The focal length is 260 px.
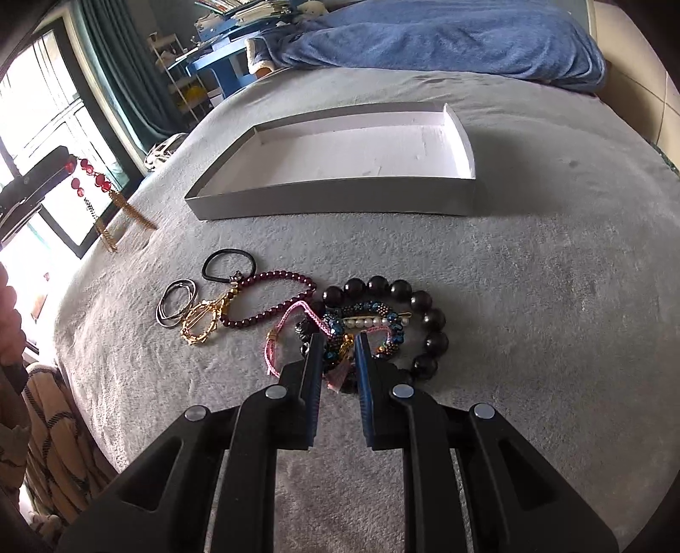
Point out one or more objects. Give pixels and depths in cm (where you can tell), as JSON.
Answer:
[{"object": "large dark bead bracelet", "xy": [425, 306]}, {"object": "shallow white tray", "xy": [332, 198], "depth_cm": 21.0}, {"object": "maroon bead strand", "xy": [272, 298]}]

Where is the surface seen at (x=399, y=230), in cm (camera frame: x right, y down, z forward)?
(4.9, -3.8, 20.0)

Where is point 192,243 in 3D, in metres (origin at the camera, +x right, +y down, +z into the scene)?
(-0.162, -0.040, 0.259)

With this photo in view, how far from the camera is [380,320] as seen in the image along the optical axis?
0.496 feet

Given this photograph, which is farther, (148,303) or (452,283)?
(148,303)

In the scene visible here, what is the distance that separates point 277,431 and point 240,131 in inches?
22.06

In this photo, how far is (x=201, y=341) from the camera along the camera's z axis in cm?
17.5

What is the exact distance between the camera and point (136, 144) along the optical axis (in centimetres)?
133.5

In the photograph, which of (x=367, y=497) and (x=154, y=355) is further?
(x=154, y=355)

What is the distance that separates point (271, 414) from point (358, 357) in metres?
0.04

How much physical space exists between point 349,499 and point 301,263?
16.5 cm

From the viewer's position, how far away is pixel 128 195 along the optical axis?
1.52m

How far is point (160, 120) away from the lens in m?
1.37

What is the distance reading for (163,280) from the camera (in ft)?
0.77

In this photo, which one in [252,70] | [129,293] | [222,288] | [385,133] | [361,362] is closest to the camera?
[361,362]

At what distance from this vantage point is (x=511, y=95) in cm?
37.0

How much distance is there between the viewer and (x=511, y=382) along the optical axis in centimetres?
11.4

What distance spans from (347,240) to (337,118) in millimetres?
224
